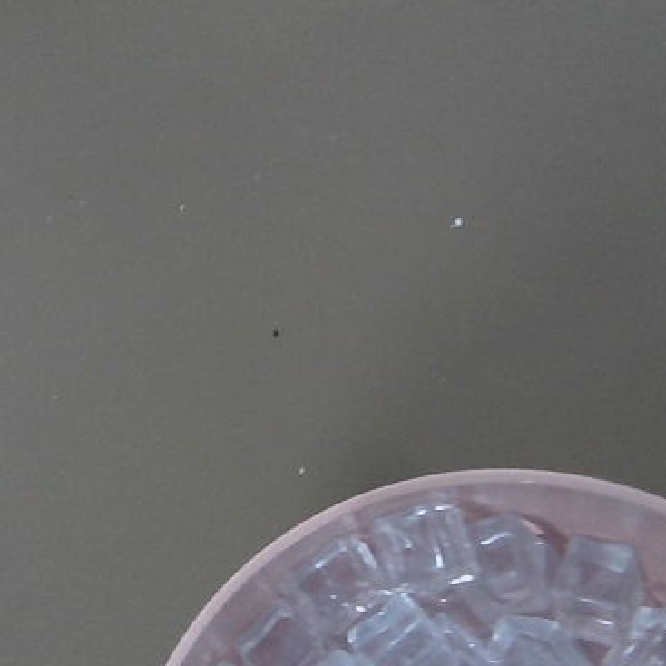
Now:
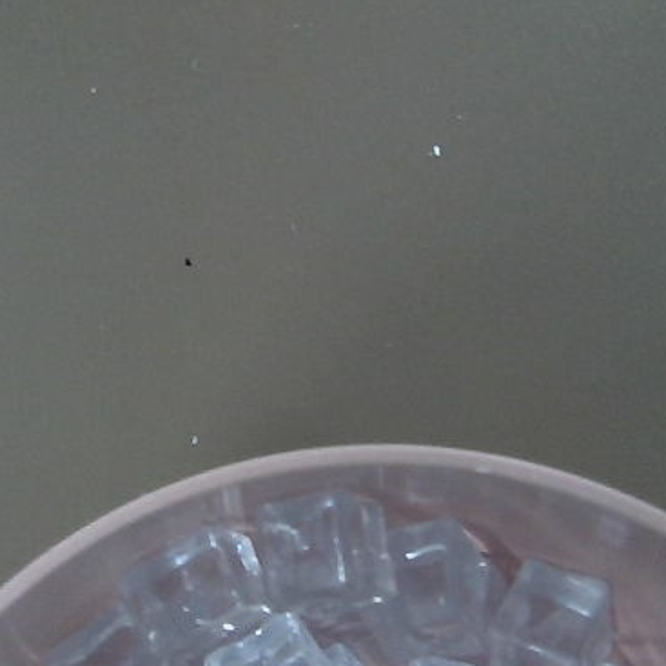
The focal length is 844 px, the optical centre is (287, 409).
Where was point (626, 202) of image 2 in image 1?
[618, 241]
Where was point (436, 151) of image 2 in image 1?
[458, 222]
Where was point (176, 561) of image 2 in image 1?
[316, 565]
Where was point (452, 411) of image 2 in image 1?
[500, 423]
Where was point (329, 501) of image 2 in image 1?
[421, 511]
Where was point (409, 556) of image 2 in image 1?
[484, 543]
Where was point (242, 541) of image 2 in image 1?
[361, 545]
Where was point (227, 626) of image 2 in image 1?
[360, 609]
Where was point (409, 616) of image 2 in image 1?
[490, 586]
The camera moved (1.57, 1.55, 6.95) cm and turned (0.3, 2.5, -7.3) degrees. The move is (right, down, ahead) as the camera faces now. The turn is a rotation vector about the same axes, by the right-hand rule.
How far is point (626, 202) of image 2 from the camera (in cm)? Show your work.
In image 1: (618, 241)
Lens distortion: small
Corrected for the turn = (618, 241) rotated by (-0.3, -2.5, 7.3) degrees = (594, 289)
Parallax in y = 289 - 202 = 87 px
Pixels from centre = 289 - 409 = -120 px
Depth = (focal length · move down - pixels from centre · move ahead) / parallax = (844 · 1.55 - (-120) · 6.95) / 87 = (1308.2 - (-834)) / 87 = 2142.2 / 87 = 24.6 cm
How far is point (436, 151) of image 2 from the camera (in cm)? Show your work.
In image 1: (458, 222)
Lens distortion: small
Corrected for the turn = (458, 222) rotated by (-0.3, -2.5, 7.3) degrees = (442, 249)
Parallax in y = 249 - 151 = 98 px
Pixels from centre = 249 - 409 = -160 px
Depth = (focal length · move down - pixels from centre · move ahead) / parallax = (844 · 1.55 - (-160) · 6.95) / 98 = (1308.2 - (-1112)) / 98 = 2420.2 / 98 = 24.7 cm
